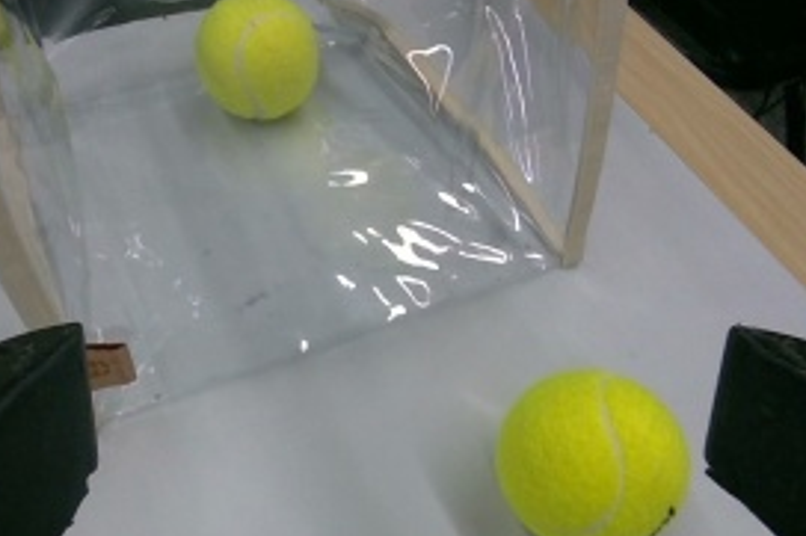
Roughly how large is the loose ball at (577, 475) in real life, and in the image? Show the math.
Real size ≈ 6.4 cm
Edges: (525, 528), (655, 398)
Size in pixels = √((655 - 525)² + (528 - 398)²) = 184 px
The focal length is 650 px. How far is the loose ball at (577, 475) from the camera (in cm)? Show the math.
Distance = focal length × real size / size in pixels = 650 × 6.4 / 184 = 22.6 cm
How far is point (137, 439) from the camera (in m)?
0.265
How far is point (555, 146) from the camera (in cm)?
30.1
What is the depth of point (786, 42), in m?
1.336
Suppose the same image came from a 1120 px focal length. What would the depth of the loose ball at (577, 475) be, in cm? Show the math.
Distance = focal length × real size / size in pixels = 1120 × 6.4 / 184 = 39.0 cm
